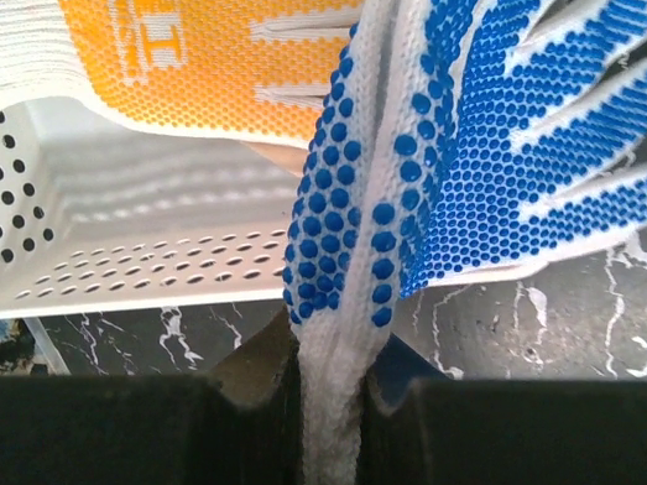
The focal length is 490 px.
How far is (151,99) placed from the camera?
24.4 cm

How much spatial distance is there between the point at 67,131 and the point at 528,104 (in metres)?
0.263

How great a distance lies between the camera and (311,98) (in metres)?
0.233

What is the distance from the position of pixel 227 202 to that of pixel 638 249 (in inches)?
9.27

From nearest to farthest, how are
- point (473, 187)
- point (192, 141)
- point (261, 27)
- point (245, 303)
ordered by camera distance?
point (473, 187) < point (261, 27) < point (192, 141) < point (245, 303)

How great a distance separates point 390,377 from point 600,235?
0.120 m

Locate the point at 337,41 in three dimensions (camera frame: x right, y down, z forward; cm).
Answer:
(0.6, -9.1, 21.8)

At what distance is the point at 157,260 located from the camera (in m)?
0.269

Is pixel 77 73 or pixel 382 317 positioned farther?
pixel 77 73

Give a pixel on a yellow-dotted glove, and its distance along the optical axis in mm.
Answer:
(194, 21), 226 mm

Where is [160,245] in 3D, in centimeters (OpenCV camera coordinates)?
(-9.8, 0.2, 29.4)

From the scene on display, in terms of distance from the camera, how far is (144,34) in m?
0.230

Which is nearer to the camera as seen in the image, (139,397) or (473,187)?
(139,397)

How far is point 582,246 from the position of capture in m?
0.163

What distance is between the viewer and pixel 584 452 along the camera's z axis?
1.20 inches

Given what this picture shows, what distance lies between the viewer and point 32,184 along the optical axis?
0.969ft

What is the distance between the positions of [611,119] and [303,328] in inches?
5.11

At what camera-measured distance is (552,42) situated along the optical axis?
152 mm
